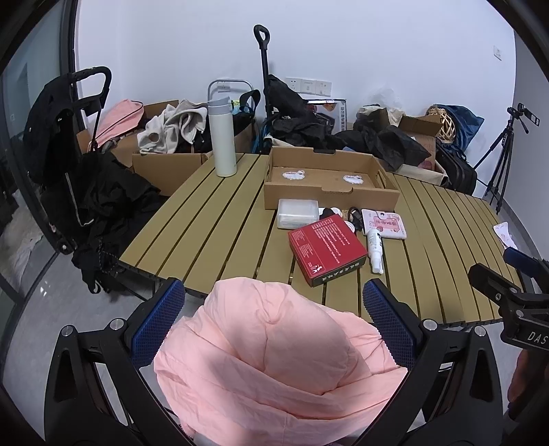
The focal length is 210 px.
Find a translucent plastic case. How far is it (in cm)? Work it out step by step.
Pixel: (296, 213)
Opposite edges: (277, 214), (319, 215)
Apparent span = √((319 - 277)² + (215 - 214)²) = 42 px
True span ≈ 8.3 cm
Distance = focal length × true span / apparent span = 210 × 8.3 / 42 = 41.5 cm
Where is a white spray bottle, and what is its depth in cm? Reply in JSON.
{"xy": [375, 250], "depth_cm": 35.1}
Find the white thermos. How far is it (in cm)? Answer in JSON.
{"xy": [222, 137], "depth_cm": 51.8}
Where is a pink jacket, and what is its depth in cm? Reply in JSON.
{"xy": [274, 364], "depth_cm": 18.3}
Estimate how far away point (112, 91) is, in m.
1.02
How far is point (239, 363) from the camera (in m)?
0.18
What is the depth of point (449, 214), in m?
0.48
